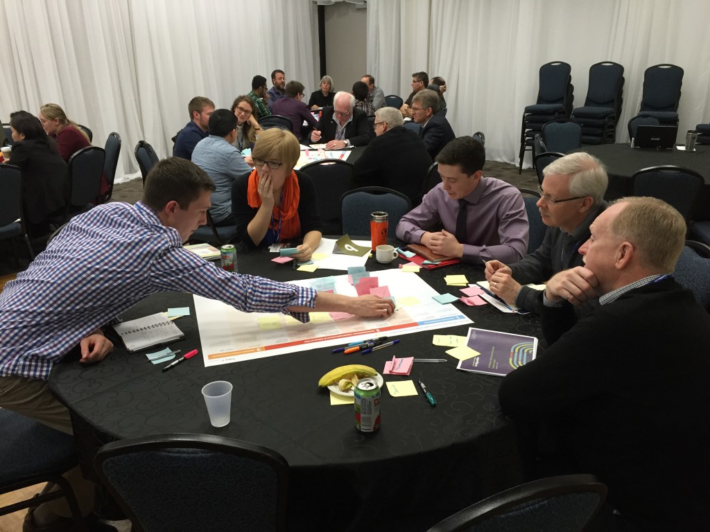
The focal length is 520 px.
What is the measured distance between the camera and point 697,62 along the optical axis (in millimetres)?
6953

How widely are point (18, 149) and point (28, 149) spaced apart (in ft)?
0.25

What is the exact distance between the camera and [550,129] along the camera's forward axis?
19.6ft

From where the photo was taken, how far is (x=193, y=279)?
1.78m

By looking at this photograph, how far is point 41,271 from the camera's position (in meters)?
1.75

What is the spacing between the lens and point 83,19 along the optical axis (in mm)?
7281

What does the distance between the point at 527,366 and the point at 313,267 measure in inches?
50.7

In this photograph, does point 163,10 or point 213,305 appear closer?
point 213,305

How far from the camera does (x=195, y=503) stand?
1226 millimetres

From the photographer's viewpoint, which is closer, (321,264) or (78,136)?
(321,264)

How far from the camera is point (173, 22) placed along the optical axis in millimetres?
8180

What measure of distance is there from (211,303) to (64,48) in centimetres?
685

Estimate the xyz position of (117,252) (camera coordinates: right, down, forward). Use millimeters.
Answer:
(-778, -44, 1708)

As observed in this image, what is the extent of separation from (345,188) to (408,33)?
7005 millimetres

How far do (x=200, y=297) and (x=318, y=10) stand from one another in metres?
10.3

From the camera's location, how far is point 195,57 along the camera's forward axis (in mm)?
8500

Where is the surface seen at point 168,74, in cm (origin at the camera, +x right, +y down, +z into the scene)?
(-295, -303, 824)

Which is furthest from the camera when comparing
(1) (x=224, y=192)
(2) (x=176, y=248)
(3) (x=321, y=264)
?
(1) (x=224, y=192)

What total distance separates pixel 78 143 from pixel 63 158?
27 cm

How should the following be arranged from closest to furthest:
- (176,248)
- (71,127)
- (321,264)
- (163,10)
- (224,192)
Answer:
(176,248) < (321,264) < (224,192) < (71,127) < (163,10)

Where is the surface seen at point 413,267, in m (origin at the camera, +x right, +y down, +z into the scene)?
(0.27, 0.01, 2.42)

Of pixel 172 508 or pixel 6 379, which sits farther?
pixel 6 379

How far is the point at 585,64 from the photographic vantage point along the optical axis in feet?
26.0
